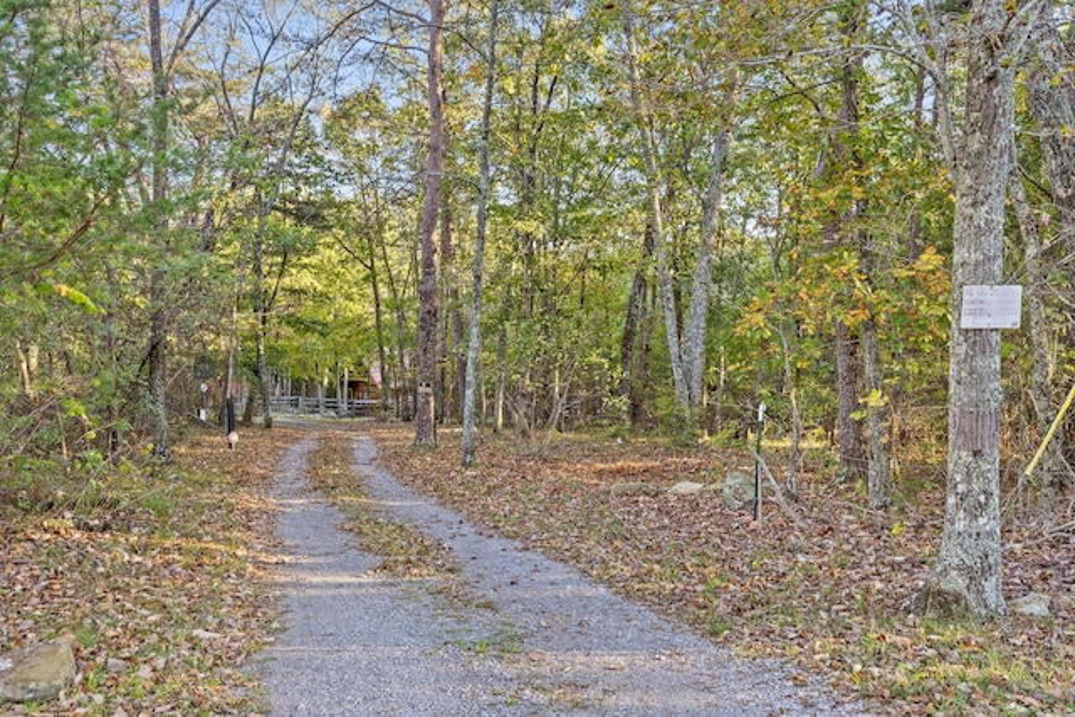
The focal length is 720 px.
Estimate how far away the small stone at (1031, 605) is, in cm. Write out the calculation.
Edge pixels: (1012, 604), (1050, 605)
Actual span ≈ 27.0 cm
Span in the image = sqrt((1050 - 1012)^2 + (605 - 604)^2) = 38 px
Depth = focal length * actual span / span in the image = 720 * 27.0 / 38 = 511.6 cm
